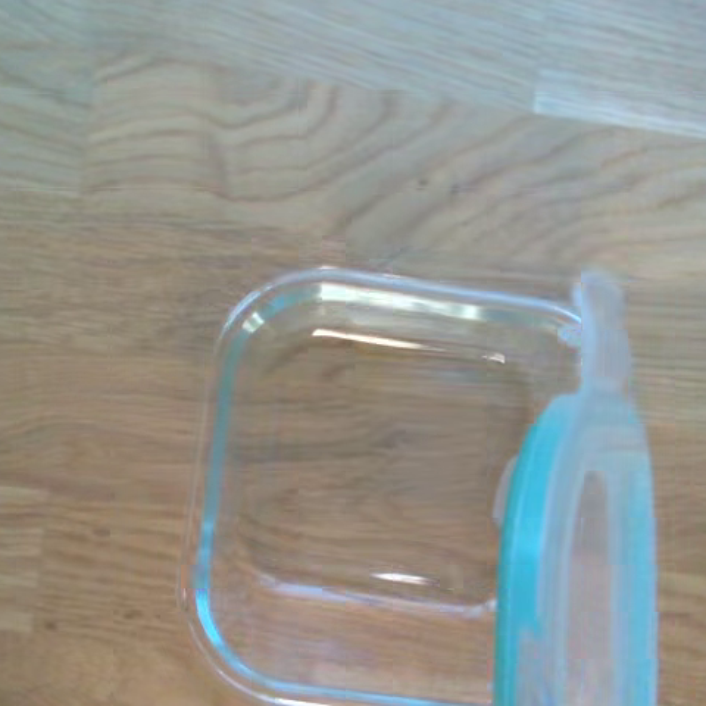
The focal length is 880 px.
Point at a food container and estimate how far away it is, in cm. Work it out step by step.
Location: (424, 518)
Edges: (196, 487), (650, 487)
Size in pixels = 650 - 196 = 454 px
True size ≈ 16.3 cm
Distance from the camera = focal length · true size / size in pixels = 880 · 16.3 / 454 = 31.6 cm
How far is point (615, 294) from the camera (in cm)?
31.5
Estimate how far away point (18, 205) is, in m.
0.305
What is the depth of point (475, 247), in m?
0.312
